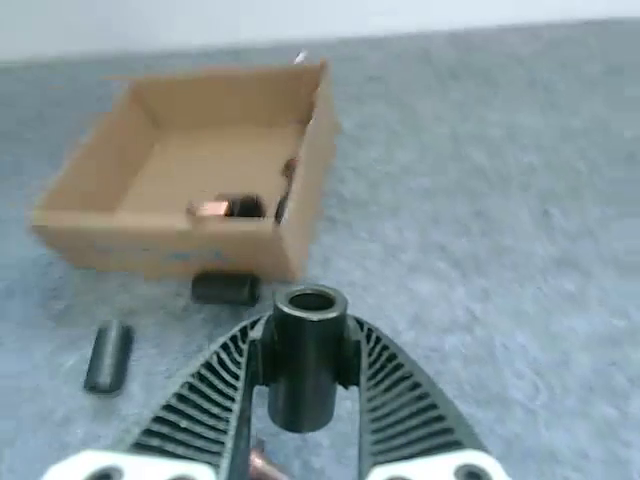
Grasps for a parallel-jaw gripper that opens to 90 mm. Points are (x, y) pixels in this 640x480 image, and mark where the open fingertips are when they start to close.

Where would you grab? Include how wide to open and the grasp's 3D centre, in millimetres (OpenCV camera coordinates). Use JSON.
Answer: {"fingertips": [[285, 182], [347, 179]], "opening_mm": 39, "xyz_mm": [-10, -37, 277]}

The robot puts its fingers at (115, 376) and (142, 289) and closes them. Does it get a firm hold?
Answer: No

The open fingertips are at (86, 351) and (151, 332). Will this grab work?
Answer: Yes

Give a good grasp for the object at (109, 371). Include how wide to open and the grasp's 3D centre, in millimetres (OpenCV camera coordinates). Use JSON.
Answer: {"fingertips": [[82, 366], [149, 357]], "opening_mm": 38, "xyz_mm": [-114, 64, 240]}

